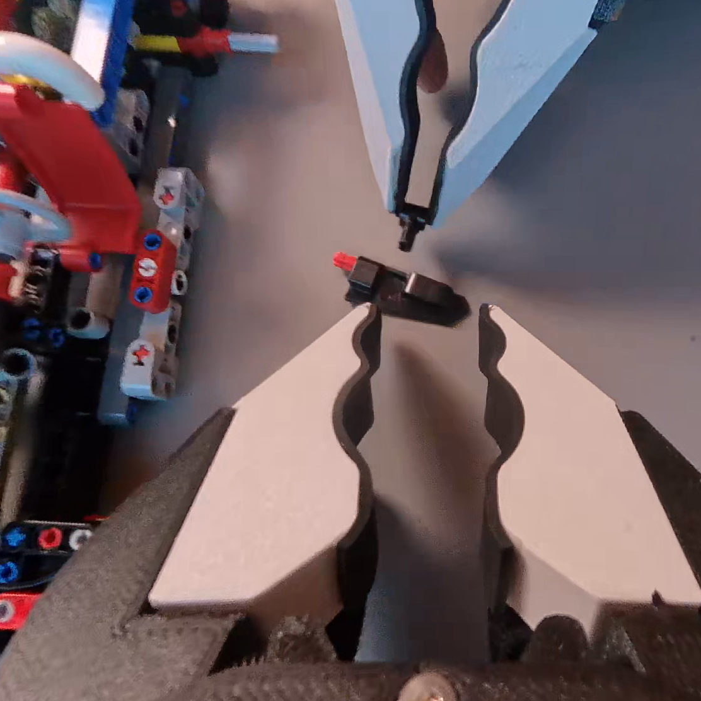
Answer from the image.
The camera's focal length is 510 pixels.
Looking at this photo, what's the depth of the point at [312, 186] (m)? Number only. 0.178
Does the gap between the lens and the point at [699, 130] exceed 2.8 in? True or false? True.
